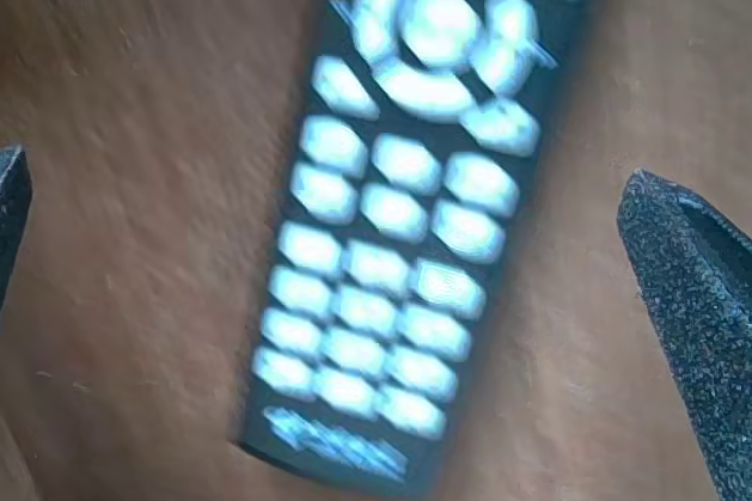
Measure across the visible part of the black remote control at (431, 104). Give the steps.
Actual size ≈ 4.5 cm
Endpoints: (312, 66), (540, 140)
Size in pixels = √((540 - 312)² + (140 - 66)²) = 240 px
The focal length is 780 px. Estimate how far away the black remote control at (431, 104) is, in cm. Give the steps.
Distance from the camera = focal length × actual size / size in pixels = 780 × 4.5 / 240 = 14.6 cm
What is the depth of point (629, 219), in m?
0.116
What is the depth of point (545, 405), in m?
0.188
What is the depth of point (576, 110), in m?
0.157
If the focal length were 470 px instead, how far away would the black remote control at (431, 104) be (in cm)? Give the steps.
Distance from the camera = focal length × actual size / size in pixels = 470 × 4.5 / 240 = 8.8 cm
